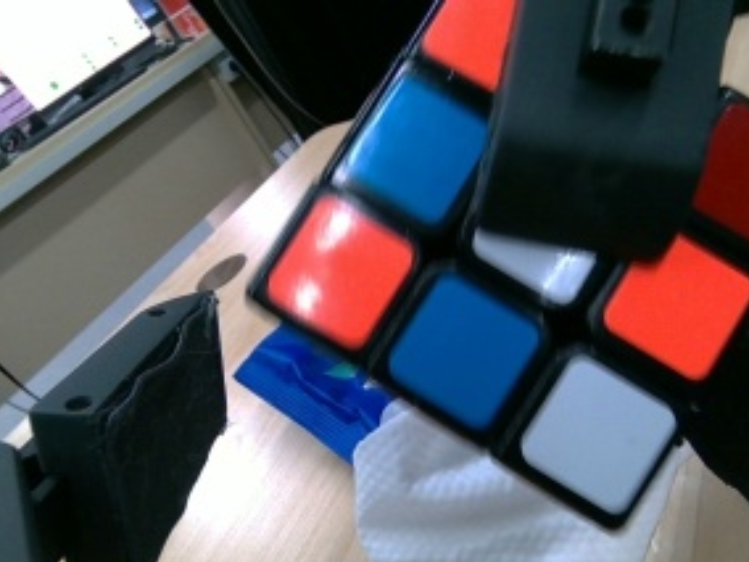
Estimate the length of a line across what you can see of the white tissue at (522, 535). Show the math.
True size: about 8.5 cm
Edge pixels: (357, 511), (644, 554)
Size in the image = sqrt((644 - 357)^2 + (554 - 511)^2) = 290 px
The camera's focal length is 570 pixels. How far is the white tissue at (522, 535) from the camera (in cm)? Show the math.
Depth = focal length * true size / size in the image = 570 * 8.5 / 290 = 16.7 cm
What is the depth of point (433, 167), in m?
0.08
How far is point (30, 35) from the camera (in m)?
1.71
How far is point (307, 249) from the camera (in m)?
0.09
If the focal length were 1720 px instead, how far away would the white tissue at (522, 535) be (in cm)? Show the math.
Depth = focal length * true size / size in the image = 1720 * 8.5 / 290 = 50.4 cm
